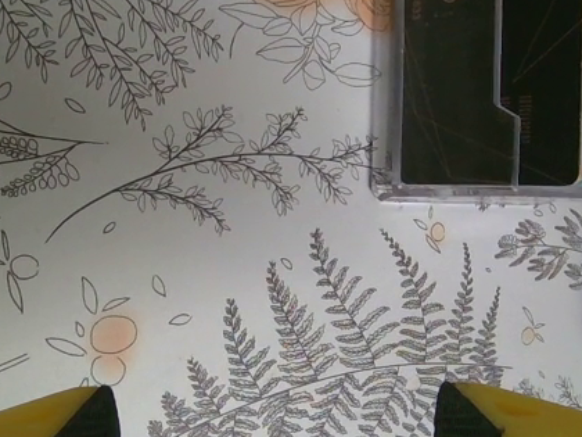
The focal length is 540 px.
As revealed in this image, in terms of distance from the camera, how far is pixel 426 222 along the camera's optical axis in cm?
20.8

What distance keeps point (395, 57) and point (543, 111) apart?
5.7 centimetres

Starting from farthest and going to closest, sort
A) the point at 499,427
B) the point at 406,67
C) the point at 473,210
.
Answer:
the point at 473,210
the point at 406,67
the point at 499,427

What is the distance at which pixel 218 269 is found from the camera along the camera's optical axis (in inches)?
6.48

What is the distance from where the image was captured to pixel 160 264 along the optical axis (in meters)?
0.15

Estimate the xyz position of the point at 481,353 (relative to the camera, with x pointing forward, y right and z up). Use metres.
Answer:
(0.227, 0.079, -0.056)

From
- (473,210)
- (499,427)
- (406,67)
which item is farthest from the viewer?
(473,210)

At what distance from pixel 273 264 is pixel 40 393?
0.08 metres

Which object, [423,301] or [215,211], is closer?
[215,211]

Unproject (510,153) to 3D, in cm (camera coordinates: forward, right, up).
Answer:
(16.7, 6.7, 2.0)

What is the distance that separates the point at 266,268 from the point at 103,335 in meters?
0.05

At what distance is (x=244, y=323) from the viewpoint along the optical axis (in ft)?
0.56

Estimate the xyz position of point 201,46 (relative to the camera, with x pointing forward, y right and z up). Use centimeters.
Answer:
(15.9, -2.7, 5.1)

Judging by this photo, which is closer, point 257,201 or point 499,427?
point 499,427

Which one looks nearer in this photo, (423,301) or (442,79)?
(442,79)

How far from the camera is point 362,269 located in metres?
0.19

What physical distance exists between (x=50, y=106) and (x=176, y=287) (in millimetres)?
61

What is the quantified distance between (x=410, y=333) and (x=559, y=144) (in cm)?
8.7

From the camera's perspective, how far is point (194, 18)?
0.16 metres

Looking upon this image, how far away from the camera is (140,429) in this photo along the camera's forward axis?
0.505ft

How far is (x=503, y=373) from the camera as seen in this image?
23.5 centimetres

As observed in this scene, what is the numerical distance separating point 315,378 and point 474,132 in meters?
0.10

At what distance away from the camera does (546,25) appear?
158mm
